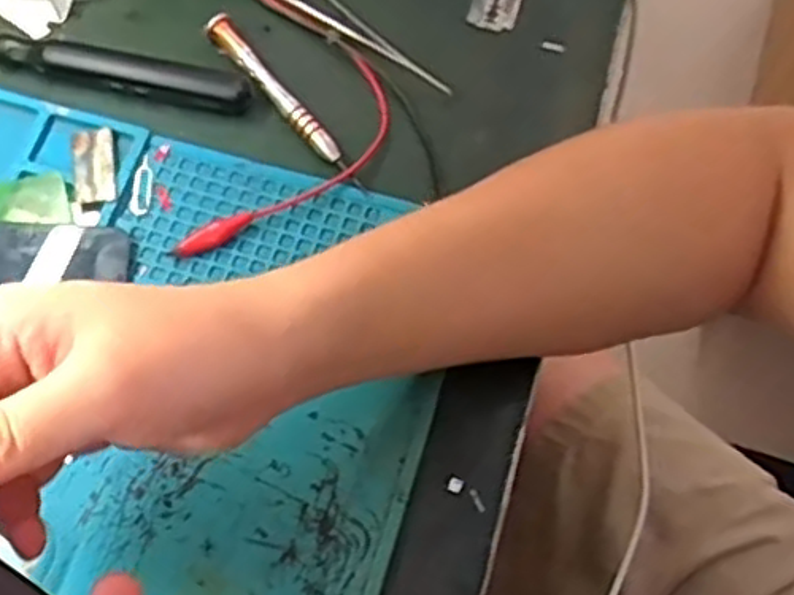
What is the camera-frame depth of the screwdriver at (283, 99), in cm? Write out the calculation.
Edges: (211, 19), (341, 168)
True size across the view ≈ 9.2 cm
Apparent size = √((341 - 211)² + (168 - 19)²) = 198 px
Focal length ≈ 920 px
Depth = focal length · true size / apparent size = 920 · 9.2 / 198 = 42.7 cm
